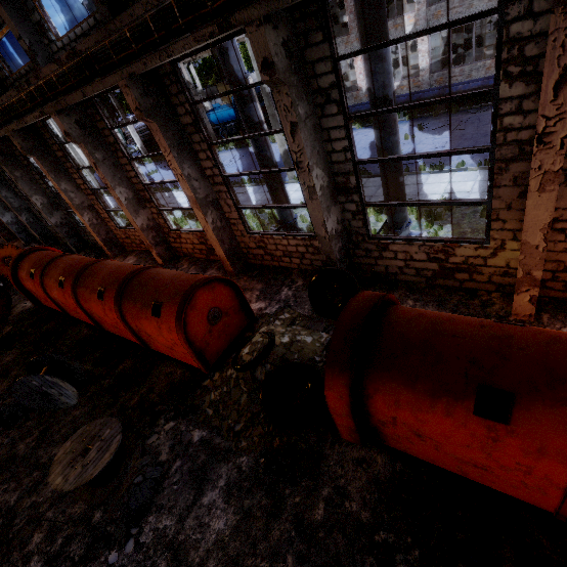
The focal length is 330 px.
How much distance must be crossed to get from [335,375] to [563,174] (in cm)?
528

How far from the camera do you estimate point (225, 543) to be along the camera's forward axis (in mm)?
5440

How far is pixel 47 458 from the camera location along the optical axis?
831 centimetres

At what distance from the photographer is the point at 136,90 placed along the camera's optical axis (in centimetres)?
876

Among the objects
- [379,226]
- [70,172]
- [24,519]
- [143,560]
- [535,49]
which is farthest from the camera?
[70,172]

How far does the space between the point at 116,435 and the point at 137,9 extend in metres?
8.90

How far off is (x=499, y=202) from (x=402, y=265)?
281cm

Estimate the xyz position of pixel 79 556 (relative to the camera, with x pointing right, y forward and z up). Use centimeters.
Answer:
(-376, 610, -505)

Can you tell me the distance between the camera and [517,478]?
4.16m

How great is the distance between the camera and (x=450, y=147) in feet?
53.3

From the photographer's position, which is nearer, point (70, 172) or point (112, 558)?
point (112, 558)

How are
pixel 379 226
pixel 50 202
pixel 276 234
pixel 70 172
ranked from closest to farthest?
1. pixel 276 234
2. pixel 379 226
3. pixel 70 172
4. pixel 50 202

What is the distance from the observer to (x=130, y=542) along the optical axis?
599 cm

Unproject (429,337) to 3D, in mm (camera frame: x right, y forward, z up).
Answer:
(2160, 4703, -797)

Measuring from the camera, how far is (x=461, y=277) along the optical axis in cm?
792

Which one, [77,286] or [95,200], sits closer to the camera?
[77,286]

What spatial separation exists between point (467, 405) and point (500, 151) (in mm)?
4619

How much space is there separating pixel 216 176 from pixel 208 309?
447 centimetres

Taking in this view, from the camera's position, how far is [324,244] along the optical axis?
8.63m

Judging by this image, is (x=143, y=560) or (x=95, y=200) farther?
(x=95, y=200)

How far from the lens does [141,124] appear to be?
44.1 metres

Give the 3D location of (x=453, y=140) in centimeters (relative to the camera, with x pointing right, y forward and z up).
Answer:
(888, 1683, 740)

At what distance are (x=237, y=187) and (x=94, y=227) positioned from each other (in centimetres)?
903
